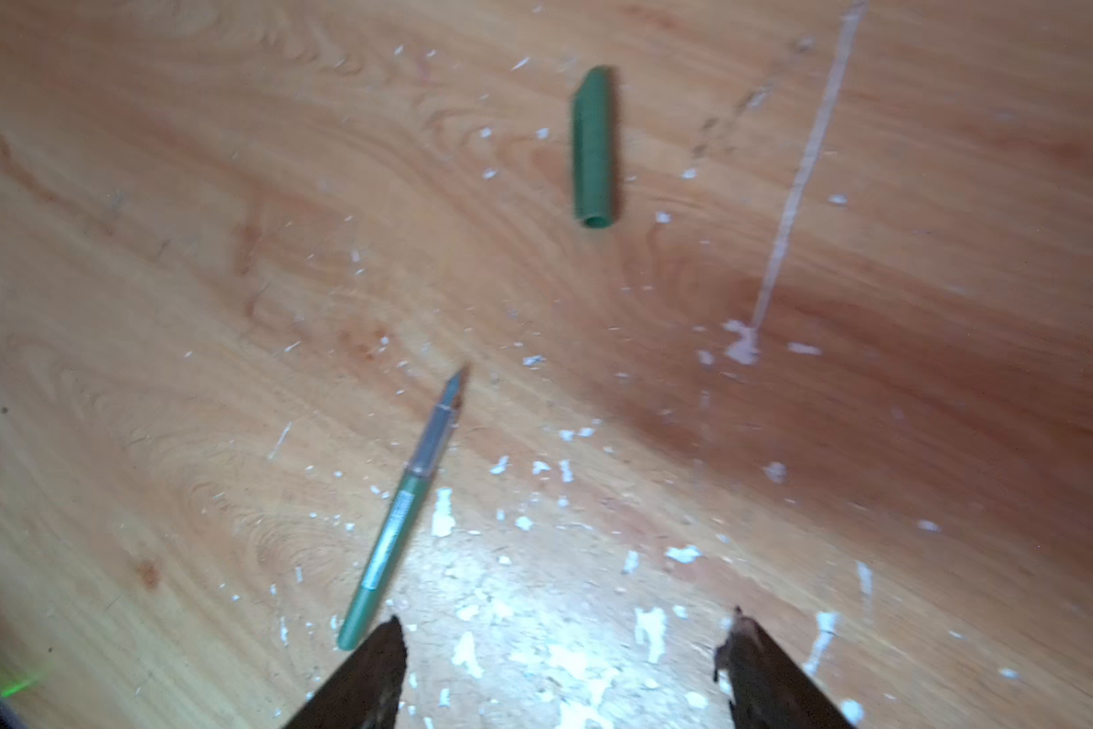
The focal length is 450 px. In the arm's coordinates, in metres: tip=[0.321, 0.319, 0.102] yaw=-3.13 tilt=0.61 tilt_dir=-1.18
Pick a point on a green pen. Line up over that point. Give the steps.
Green pen: pixel (410, 492)
Spot straight below the gripper: (624, 549)
Error right in the picture: about -0.090 m
Error up in the picture: about 0.018 m
Picture right, in the arm's axes = (cos(yaw), sin(yaw)) = (cos(-3.13), sin(-3.13)) = (-1.000, -0.012)
Picture up, in the arm's axes = (-sin(yaw), cos(yaw)) = (0.012, -1.000)
Move = error right * picture right + error up * picture up = -0.090 * (-1.000, -0.012) + 0.018 * (0.012, -1.000) = (0.090, -0.017) m
New position = tip + move = (0.321, 0.319) + (0.090, -0.017) = (0.411, 0.302) m
Length of the move = sqrt(0.090^2 + (-0.017)^2) = 0.092 m
Already lined up (within 0.02 m)? 0.092 >= 0.02, so no
